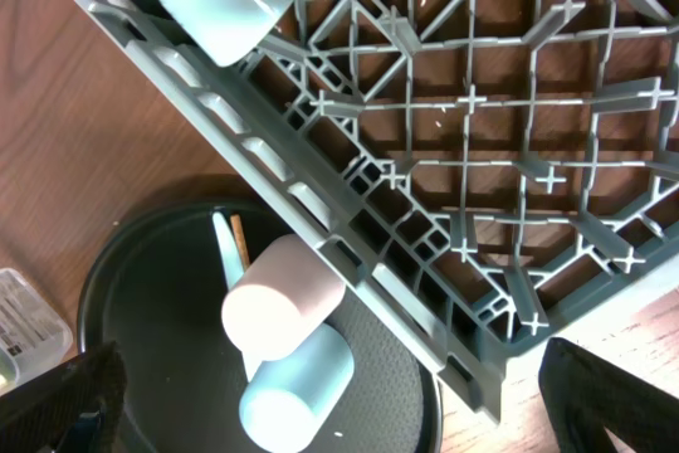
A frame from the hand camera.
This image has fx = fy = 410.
Looking through the wrist camera, the vertical separation between the gripper's forward line and the cup at x=226, y=24 is 7.8 centimeters up.
